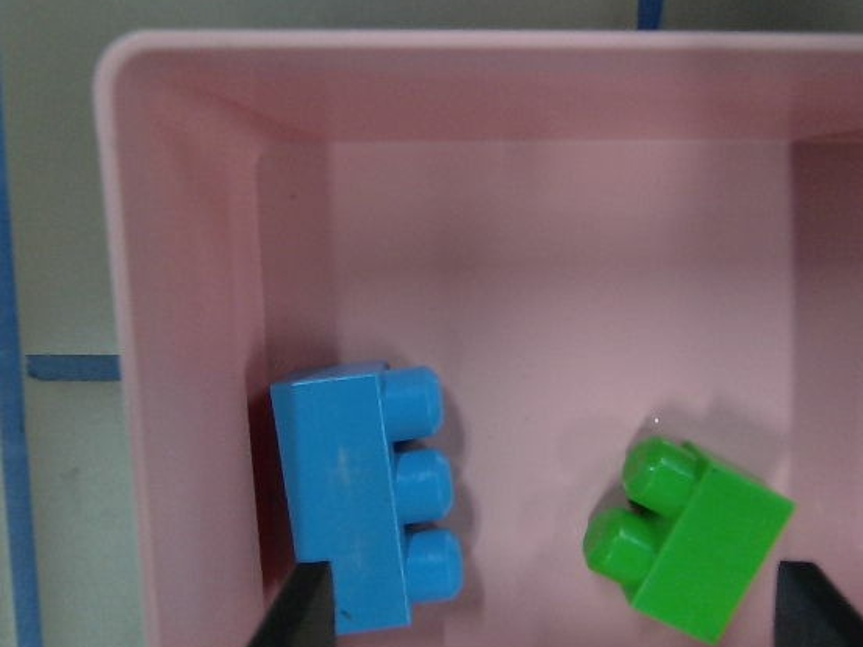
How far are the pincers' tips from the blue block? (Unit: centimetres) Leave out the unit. 13.1
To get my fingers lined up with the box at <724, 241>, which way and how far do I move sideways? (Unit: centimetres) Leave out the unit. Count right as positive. 8.2
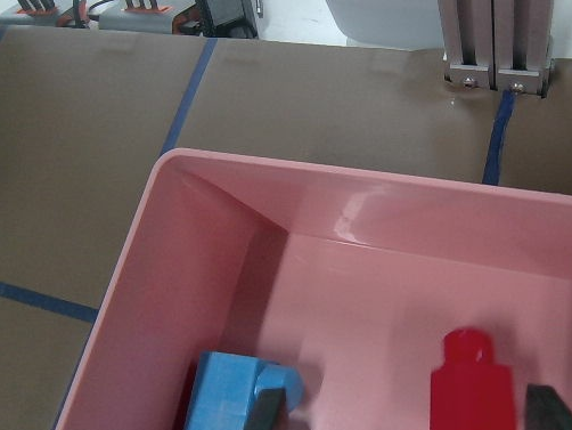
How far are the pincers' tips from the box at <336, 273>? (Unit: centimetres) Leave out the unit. 18.5
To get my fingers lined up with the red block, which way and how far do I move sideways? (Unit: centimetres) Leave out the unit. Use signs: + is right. 4.4
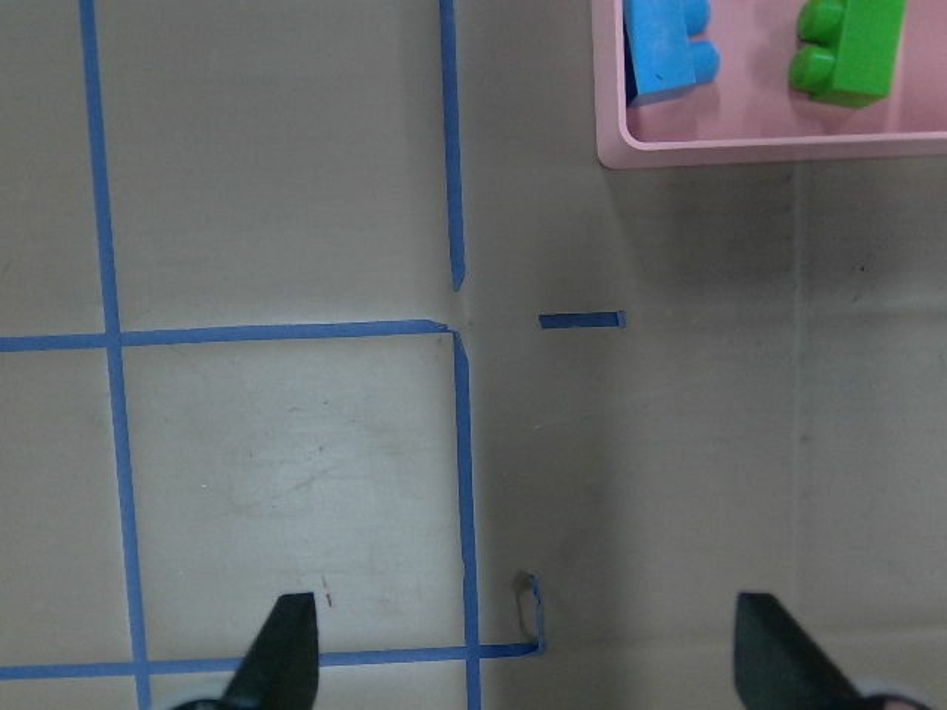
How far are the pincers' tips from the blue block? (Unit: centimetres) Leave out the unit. 37.9
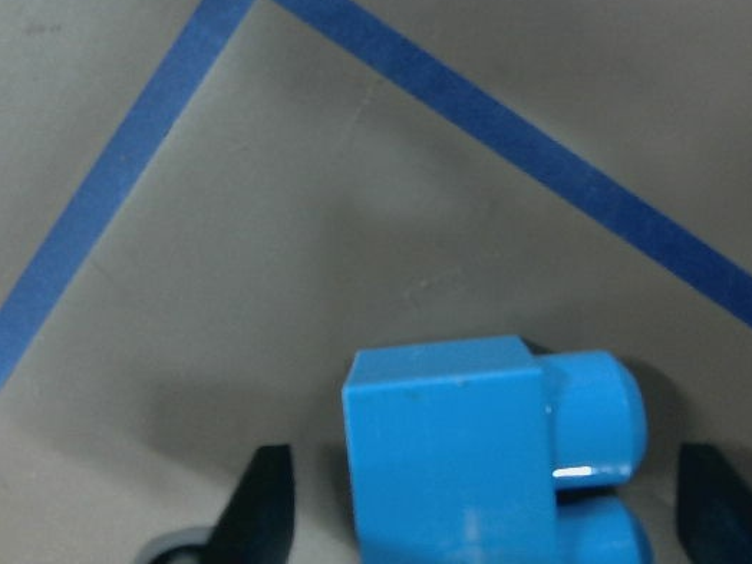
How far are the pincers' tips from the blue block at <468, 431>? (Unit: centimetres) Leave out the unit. 4.4
